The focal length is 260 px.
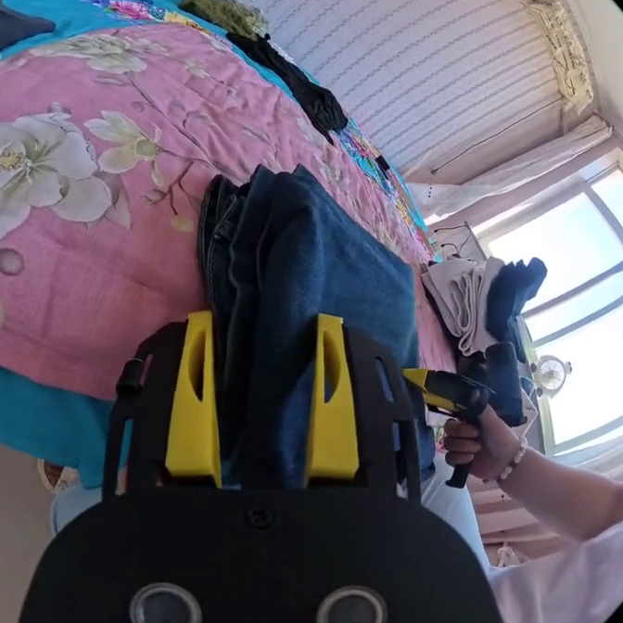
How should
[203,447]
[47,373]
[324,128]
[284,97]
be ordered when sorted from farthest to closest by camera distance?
[324,128] > [284,97] > [47,373] > [203,447]

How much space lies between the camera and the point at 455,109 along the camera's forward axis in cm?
153.5

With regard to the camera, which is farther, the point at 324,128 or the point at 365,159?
the point at 365,159

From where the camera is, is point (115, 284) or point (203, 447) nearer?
point (203, 447)

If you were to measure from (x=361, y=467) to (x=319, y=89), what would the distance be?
121.5cm

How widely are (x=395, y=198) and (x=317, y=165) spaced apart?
816 mm

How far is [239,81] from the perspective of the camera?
15.43 inches

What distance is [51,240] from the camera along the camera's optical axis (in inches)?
3.84

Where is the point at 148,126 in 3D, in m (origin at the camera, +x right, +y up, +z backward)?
(-0.142, 0.172, -0.172)

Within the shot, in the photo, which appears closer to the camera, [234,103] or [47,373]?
[47,373]

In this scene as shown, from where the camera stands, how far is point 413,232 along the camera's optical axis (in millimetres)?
1254

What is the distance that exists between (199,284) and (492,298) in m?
0.794

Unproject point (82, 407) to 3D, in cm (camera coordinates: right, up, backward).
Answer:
(-13.2, -5.8, -10.9)

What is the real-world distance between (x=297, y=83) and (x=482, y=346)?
107.4 centimetres

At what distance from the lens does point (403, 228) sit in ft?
2.983

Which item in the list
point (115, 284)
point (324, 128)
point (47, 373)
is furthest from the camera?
point (324, 128)

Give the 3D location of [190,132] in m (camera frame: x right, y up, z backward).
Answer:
(-0.120, 0.190, -0.216)

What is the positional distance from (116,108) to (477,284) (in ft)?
2.908

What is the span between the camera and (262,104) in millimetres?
425

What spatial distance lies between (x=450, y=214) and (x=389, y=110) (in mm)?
1038

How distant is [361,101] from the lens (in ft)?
5.054

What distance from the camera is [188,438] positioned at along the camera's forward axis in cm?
6.2

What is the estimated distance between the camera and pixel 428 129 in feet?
5.603
